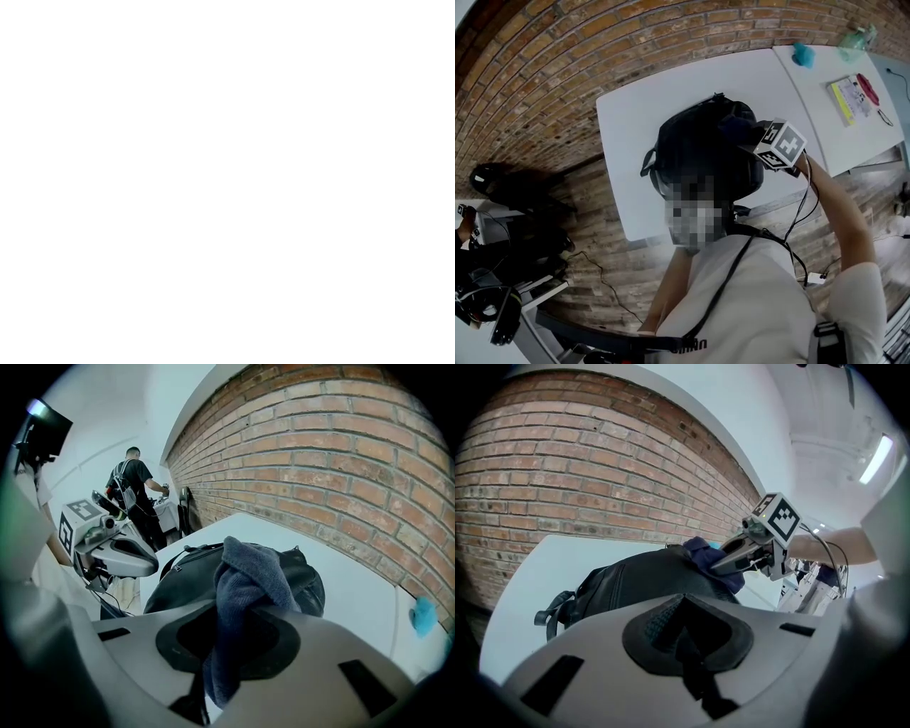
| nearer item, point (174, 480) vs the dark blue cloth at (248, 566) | the dark blue cloth at (248, 566) |
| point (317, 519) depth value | 0.309 m |
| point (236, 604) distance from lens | 0.083 m |
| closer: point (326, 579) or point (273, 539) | point (326, 579) |
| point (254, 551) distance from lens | 0.109 m |
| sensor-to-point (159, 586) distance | 0.195 m |
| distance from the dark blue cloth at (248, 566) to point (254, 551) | 0.016 m |
